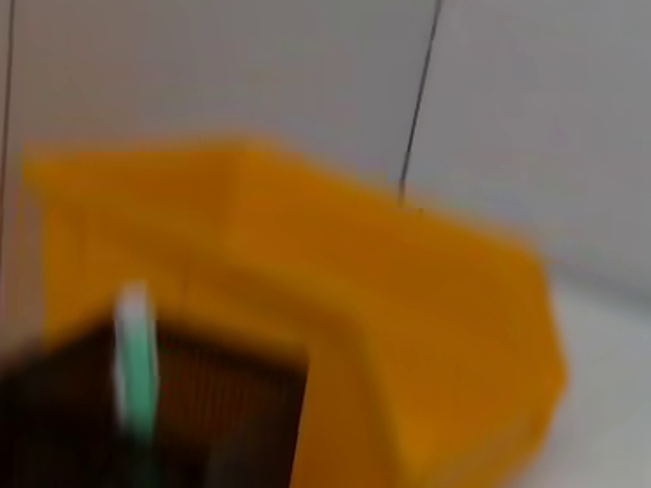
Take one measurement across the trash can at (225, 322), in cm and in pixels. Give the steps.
Physical size: about 26.1 cm
Edges: (42, 250), (537, 446)
Apparent size = sqrt((537 - 42)^2 + (446 - 250)^2) = 532 px
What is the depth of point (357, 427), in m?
0.422
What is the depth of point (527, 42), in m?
0.808
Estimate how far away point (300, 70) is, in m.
0.684
